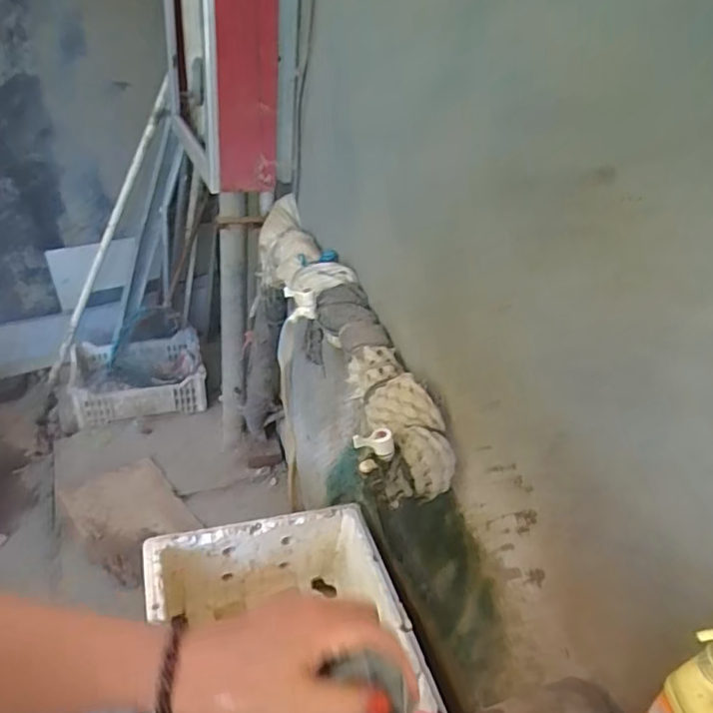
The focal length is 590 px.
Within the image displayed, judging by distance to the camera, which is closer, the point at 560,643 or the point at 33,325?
the point at 560,643

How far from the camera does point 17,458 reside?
196.0cm

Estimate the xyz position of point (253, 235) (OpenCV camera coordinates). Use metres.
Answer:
(-0.298, -0.350, 1.687)

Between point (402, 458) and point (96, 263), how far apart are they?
1900 mm

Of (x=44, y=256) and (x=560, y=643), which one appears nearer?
(x=560, y=643)

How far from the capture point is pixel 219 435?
206.6 cm

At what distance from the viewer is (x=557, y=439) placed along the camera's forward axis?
2.368 feet

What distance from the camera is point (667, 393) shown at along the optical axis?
0.555 m

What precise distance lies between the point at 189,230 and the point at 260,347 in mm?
629

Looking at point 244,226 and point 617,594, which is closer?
point 617,594

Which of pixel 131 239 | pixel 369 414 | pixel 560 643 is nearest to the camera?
pixel 560 643

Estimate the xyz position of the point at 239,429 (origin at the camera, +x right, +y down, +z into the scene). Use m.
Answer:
(-0.409, 0.256, 2.040)

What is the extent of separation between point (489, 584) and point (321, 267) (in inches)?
27.68

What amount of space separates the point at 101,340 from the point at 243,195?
3.614ft

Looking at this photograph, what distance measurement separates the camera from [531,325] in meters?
0.731

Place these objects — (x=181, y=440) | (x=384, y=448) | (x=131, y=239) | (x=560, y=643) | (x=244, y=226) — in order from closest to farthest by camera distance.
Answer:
(x=560, y=643), (x=384, y=448), (x=244, y=226), (x=181, y=440), (x=131, y=239)

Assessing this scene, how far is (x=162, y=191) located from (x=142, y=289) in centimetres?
49.3

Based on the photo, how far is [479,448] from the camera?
0.883m

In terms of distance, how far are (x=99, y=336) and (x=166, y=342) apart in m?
0.297

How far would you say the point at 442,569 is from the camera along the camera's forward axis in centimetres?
106.4

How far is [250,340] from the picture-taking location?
1.843 meters

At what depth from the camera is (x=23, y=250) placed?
7.251 feet

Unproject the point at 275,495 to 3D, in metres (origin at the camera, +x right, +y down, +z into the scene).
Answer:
(-0.269, 0.460, 1.933)
